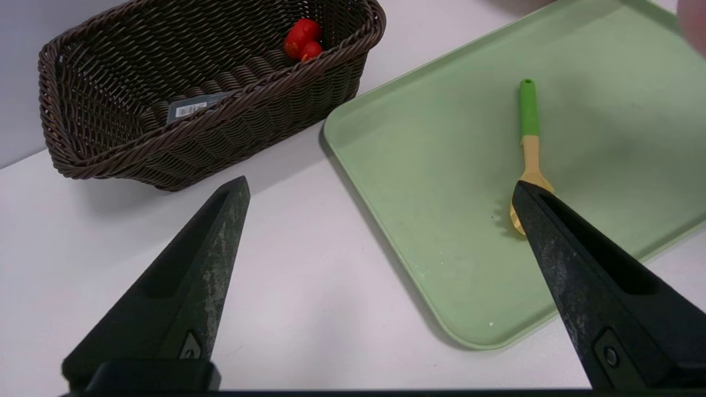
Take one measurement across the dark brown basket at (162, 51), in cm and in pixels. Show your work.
True span: about 28.2 cm
Edges: (40, 95), (354, 95)
Span in pixels = 354 - 40 = 314 px
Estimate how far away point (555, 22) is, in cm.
40.0
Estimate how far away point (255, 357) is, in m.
0.28
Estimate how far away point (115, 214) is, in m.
0.37
